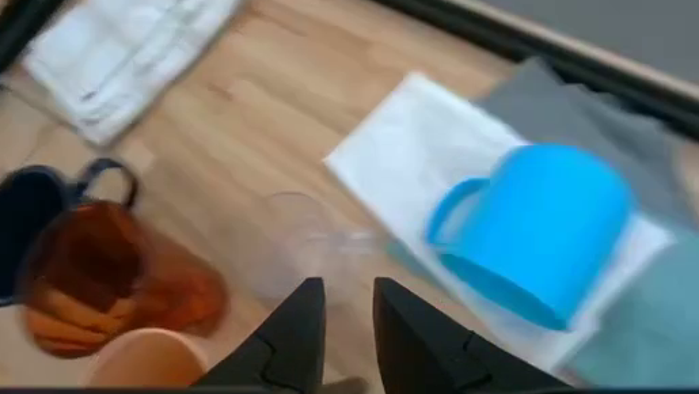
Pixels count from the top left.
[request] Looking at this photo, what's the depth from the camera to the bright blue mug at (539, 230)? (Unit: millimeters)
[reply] 242 millimetres.
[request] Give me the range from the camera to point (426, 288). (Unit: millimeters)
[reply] 335 millimetres.
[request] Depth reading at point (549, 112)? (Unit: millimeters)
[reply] 350 millimetres.
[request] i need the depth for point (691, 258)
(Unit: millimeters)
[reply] 281 millimetres.
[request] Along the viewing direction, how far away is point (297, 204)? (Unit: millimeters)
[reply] 387 millimetres.
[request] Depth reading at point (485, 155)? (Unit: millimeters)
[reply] 340 millimetres.
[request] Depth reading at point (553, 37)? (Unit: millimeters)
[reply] 370 millimetres.
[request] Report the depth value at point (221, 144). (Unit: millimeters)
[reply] 431 millimetres.
